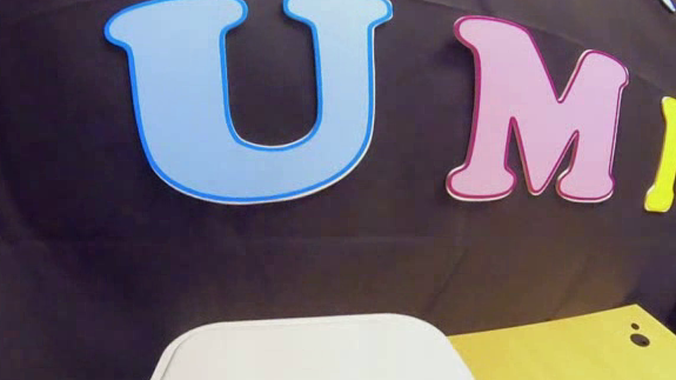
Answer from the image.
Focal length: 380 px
What's the straight distance from the point at x=336, y=372 over to the point at x=186, y=155 (millimeters)? A rough figure will do. -> 319 millimetres
Can you tell how far the point at x=147, y=265 is from the camera (millimeters)? A rough figure will do. -> 466 millimetres
Please compare the point at x=65, y=74 and the point at x=496, y=88 and say which is nearer to the camera. -> the point at x=65, y=74
Are the camera and the point at x=312, y=155 separated by more than 760 millimetres? Write 1 for yes and 0 for no. -> 0
Can you tell how far the point at x=336, y=372 is from the camera (millimeters)? A rough figure will do. -> 216 millimetres
Between the point at x=452, y=287 and the point at x=186, y=155, which is further from where the shot was taken? -> the point at x=452, y=287
What's the distance between the point at x=147, y=265 and the point at x=65, y=74 (millimeters)? A rough figure will do. -> 317 millimetres
